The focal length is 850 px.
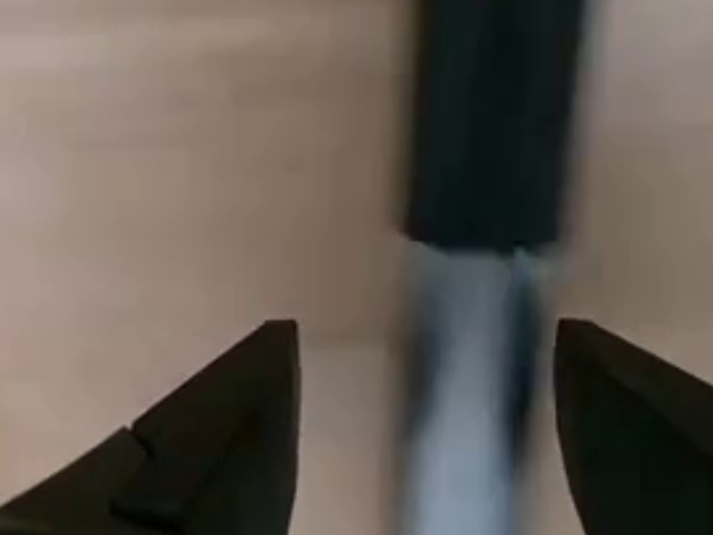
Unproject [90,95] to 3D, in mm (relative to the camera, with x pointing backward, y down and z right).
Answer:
(-112, -23, -36)

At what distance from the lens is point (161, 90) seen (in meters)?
0.111

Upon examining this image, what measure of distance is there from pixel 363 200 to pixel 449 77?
21 millimetres

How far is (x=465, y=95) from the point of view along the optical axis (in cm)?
10.4

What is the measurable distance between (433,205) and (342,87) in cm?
1.9

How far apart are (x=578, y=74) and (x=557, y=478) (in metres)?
0.058

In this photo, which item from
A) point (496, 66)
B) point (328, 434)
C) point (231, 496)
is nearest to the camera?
point (231, 496)

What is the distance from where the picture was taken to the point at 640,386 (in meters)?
0.083

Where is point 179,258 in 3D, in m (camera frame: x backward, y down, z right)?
(-0.118, -0.001, -0.025)

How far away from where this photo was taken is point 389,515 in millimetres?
128

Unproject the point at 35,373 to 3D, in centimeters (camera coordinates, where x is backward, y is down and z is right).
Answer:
(-12.4, 1.5, -4.7)

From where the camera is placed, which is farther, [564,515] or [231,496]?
[564,515]

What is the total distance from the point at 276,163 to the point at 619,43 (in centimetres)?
4.7

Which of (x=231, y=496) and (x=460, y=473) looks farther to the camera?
(x=460, y=473)

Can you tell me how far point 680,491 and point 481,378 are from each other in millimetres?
44

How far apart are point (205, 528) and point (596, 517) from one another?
4.6cm

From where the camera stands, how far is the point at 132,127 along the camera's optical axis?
0.370ft

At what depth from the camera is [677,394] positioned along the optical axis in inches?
3.20

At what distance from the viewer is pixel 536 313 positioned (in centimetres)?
11.6

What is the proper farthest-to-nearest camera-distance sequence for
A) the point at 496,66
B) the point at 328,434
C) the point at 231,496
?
the point at 328,434, the point at 496,66, the point at 231,496

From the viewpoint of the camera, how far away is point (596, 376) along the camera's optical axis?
0.293 feet

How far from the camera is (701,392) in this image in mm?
82

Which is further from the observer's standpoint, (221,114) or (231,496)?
(221,114)
